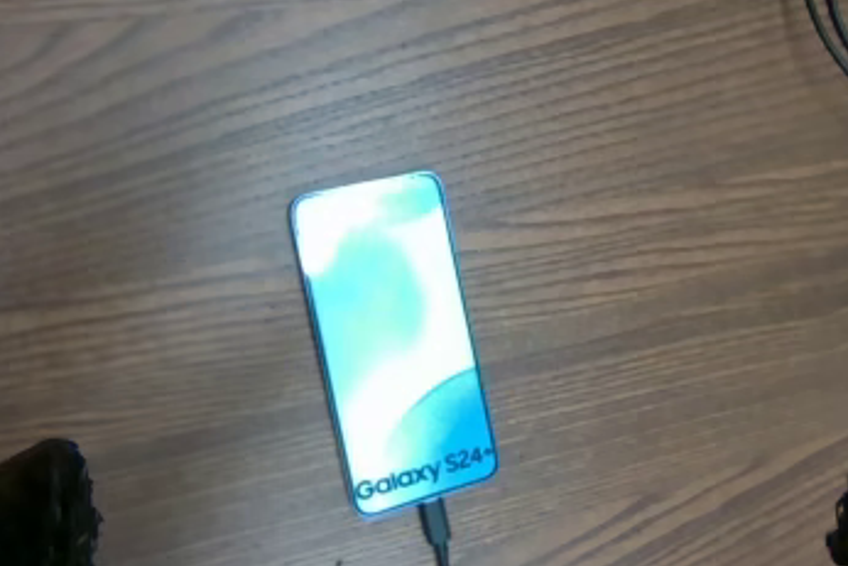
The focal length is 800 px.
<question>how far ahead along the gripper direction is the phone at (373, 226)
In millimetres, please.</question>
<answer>approximately 274 millimetres</answer>
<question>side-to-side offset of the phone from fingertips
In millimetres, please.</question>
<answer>53 millimetres left</answer>
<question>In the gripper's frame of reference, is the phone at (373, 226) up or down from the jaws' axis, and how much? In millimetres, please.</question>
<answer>108 millimetres down</answer>
